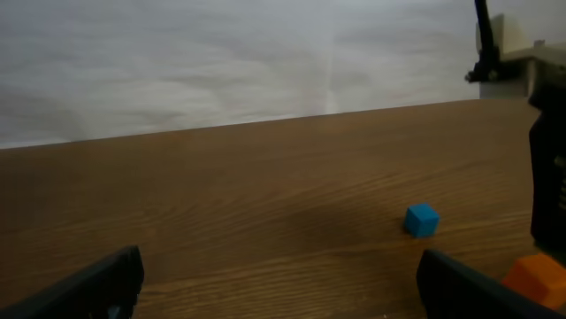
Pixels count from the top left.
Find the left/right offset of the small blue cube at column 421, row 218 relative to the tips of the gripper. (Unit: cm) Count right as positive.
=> +15.3
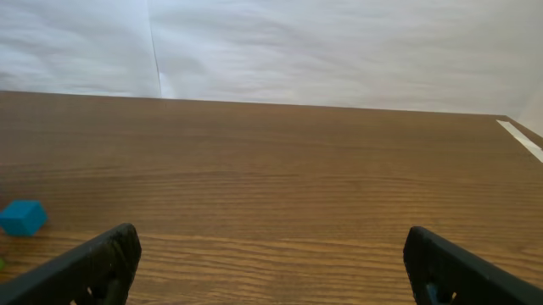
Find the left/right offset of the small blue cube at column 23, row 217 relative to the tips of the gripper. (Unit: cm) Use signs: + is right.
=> -26.2
